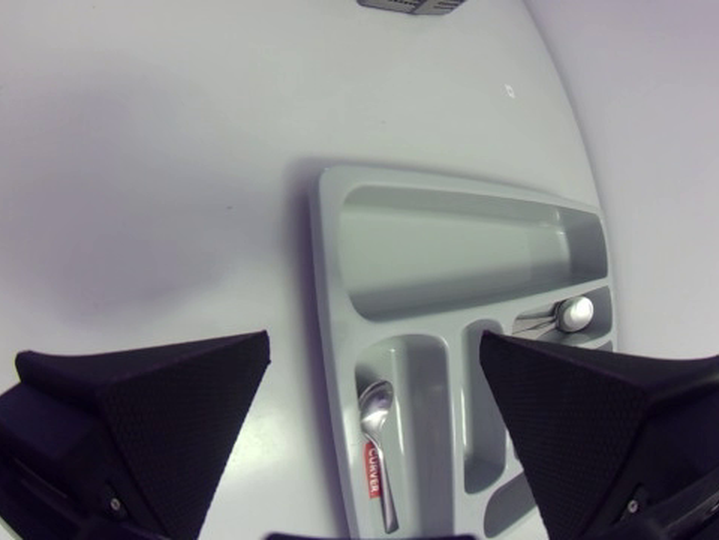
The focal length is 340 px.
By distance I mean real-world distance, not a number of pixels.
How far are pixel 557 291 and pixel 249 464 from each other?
0.258 m

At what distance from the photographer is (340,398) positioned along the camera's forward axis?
0.520ft

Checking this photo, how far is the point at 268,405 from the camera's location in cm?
16.9

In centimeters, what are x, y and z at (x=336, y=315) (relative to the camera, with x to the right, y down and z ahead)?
(-1.1, 2.2, 16.1)

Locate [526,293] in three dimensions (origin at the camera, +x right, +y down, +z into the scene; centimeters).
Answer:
(13.5, 2.0, 25.4)

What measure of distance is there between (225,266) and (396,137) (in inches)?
6.11

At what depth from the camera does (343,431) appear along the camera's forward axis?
0.516 ft

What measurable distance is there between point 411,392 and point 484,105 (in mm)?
293

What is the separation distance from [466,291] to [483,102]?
209mm

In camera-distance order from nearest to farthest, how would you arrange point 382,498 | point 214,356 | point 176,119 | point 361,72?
point 214,356 < point 176,119 < point 382,498 < point 361,72

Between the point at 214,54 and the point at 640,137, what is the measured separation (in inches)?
25.18

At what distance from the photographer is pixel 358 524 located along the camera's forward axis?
0.499ft

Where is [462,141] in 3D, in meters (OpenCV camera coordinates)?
(0.092, -0.116, 0.283)

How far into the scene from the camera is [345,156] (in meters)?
0.214

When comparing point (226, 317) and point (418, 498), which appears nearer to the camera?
point (226, 317)

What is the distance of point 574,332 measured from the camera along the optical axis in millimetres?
337

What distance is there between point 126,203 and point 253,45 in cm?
13.2

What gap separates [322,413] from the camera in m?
0.185

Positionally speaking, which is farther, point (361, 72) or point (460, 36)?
point (460, 36)

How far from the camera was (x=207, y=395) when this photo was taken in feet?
0.224

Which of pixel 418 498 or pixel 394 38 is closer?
pixel 418 498

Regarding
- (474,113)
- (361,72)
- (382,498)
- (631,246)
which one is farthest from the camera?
(631,246)

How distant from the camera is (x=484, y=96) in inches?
12.61
